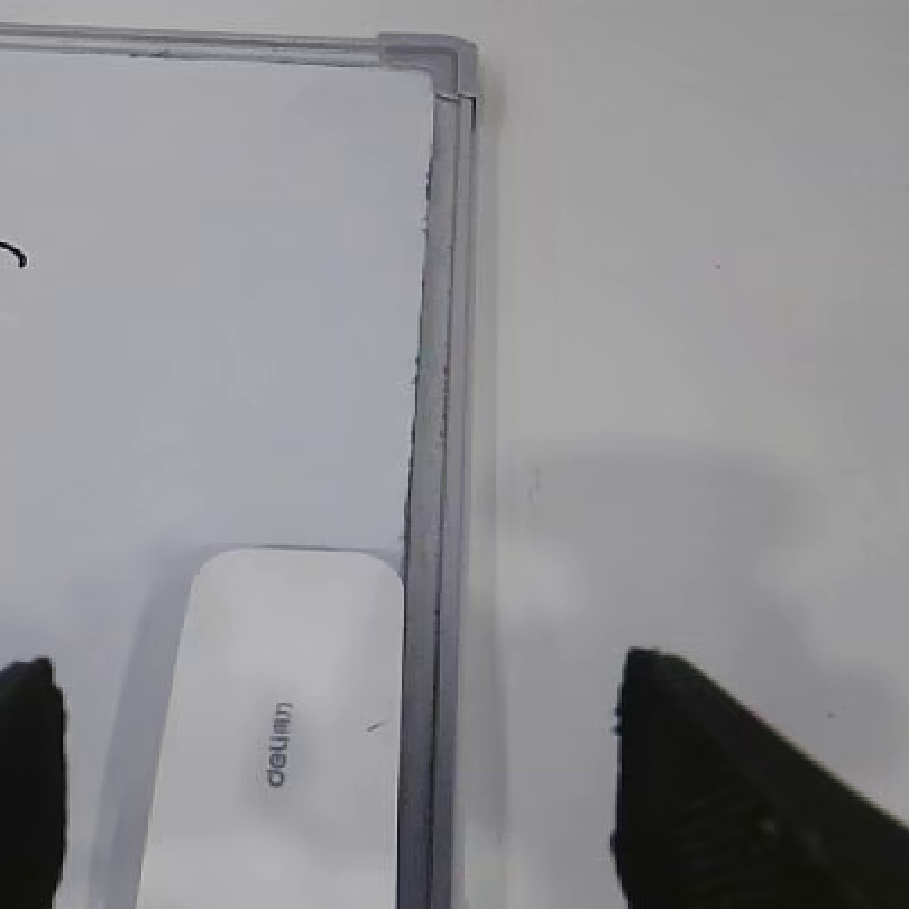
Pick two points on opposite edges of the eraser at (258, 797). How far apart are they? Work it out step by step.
True size: about 6.1 cm
Opposite edges: (152, 791), (396, 806)
Size in the image = sqrt((396 - 152)^2 + (806 - 791)^2) = 244 px
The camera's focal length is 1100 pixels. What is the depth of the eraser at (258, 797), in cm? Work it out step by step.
Depth = focal length * true size / size in the image = 1100 * 6.1 / 244 = 27.5 cm
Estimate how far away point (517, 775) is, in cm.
31.7
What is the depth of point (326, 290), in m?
0.427
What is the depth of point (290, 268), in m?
0.434
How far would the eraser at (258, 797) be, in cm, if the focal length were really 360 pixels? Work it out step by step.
Depth = focal length * true size / size in the image = 360 * 6.1 / 244 = 9.0 cm
